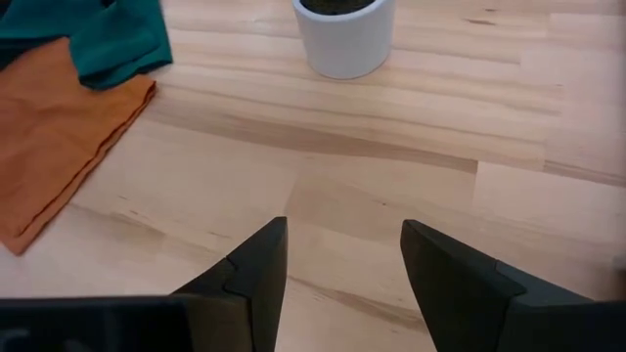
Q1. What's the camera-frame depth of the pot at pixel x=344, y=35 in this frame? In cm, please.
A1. It's roughly 28.5 centimeters from the lens.

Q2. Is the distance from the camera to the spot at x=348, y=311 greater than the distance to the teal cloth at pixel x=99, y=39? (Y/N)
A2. N

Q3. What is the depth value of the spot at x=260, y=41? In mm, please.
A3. The spot at x=260, y=41 sits about 384 millimeters away.

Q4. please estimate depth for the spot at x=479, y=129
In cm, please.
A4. That's 28.6 centimeters.

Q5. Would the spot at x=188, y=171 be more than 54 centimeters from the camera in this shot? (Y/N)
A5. N

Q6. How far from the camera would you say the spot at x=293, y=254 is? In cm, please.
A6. Depth: 27.0 centimeters.

